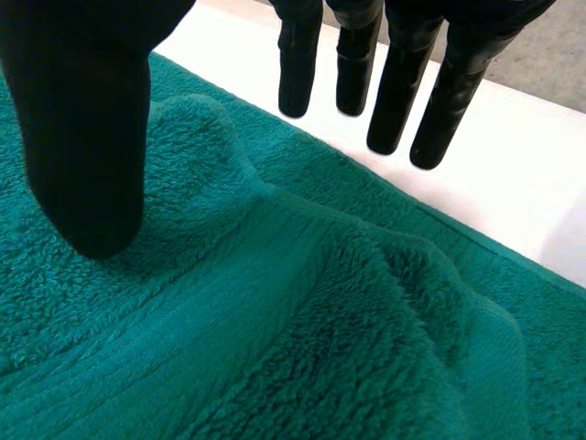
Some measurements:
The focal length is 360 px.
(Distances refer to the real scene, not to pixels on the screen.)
Q: How far is the spot at [544, 85] away from the spot at [551, 71]? Tell me briefly.
A: ~1.7cm
Q: What's the as-the-crow-flies distance from the spot at [506, 98] to the spot at [558, 110]? Tell me briefly.
A: Looks like 5.6cm.
Q: In this picture, how far from the camera is the spot at [518, 107]? Tell me briefly.
A: About 38.7cm.
Q: Estimate depth: the spot at [506, 98]. Tell me briefly.
A: About 41.1cm.
Q: Find the distance between the spot at [558, 110] and the camera. Tell me briefly.
A: The spot at [558, 110] sits about 40.2cm away.
Q: At what distance from the camera does the spot at [544, 85] appear? Tell me briefly.
A: Looks like 43.6cm.
